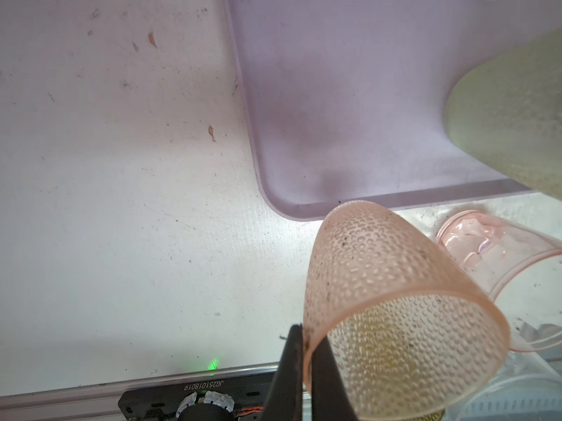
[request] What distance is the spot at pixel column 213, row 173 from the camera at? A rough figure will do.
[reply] 19 cm
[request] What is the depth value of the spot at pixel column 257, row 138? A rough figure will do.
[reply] 18 cm
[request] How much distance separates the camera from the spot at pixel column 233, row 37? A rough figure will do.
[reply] 15 cm
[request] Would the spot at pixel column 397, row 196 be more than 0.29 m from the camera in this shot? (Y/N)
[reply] N
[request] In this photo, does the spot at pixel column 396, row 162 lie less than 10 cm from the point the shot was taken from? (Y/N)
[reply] N
